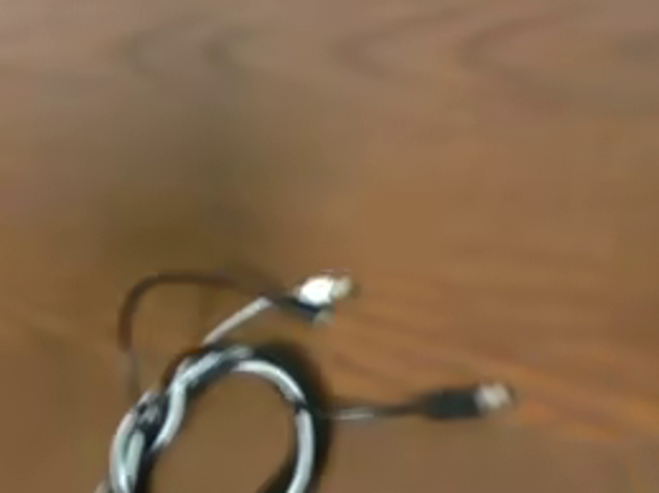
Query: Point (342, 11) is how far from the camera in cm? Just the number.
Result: 60.0
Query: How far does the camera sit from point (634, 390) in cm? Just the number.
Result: 36.0
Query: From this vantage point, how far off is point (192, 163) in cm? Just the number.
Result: 56.9
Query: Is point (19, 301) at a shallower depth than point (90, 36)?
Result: Yes
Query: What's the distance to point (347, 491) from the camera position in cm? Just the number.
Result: 38.9
